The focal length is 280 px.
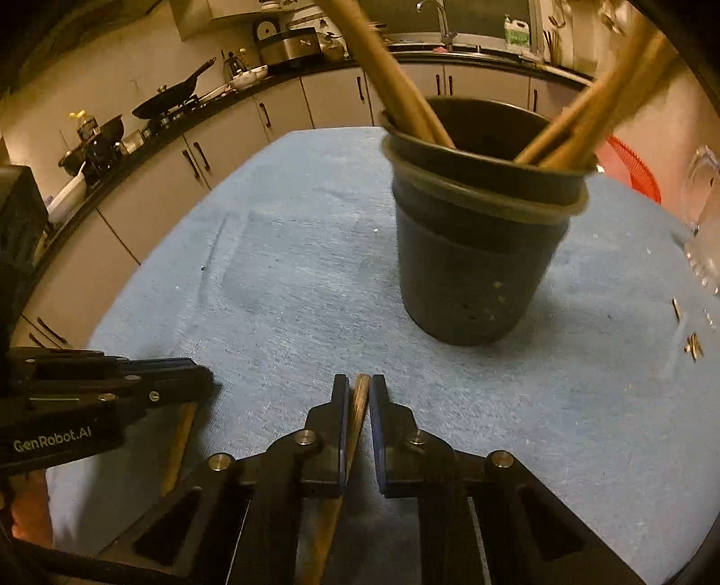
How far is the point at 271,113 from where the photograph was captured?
98.7 centimetres

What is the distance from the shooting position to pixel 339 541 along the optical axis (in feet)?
0.292

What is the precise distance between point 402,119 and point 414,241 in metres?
0.047

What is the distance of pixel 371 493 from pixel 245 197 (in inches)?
11.23

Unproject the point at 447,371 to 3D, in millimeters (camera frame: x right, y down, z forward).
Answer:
(45, 30, 128)

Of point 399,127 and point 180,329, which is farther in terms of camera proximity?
point 180,329

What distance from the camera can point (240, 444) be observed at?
0.396 feet

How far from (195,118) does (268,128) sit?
0.405 m

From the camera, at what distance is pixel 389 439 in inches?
3.18

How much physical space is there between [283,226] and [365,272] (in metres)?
0.091

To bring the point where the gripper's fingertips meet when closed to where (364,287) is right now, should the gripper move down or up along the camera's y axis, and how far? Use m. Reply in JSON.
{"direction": "up", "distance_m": 0.051}

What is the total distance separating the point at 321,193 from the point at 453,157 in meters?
0.196

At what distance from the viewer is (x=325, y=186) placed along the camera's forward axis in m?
0.243

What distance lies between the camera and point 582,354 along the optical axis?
115 millimetres

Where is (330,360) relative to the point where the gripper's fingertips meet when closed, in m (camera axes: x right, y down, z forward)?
(-0.014, -0.011, 0.012)

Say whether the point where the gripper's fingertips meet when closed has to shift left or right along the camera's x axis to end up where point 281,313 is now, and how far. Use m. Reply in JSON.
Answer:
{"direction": "left", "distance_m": 0.046}

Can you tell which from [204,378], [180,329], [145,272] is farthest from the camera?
[145,272]

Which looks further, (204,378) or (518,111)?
(204,378)

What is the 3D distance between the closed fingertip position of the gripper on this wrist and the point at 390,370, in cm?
1.9

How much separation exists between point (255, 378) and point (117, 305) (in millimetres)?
205

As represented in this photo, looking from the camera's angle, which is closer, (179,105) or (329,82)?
(179,105)

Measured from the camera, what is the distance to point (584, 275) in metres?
0.143

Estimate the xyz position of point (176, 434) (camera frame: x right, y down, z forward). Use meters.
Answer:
(-0.105, 0.072, 0.126)

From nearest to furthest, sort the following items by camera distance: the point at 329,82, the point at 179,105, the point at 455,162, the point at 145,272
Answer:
the point at 455,162 → the point at 145,272 → the point at 179,105 → the point at 329,82

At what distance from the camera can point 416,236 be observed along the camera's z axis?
3.88 inches

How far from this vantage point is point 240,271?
0.193 metres

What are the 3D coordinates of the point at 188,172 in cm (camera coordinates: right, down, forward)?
(-59.2, -49.3, 75.9)
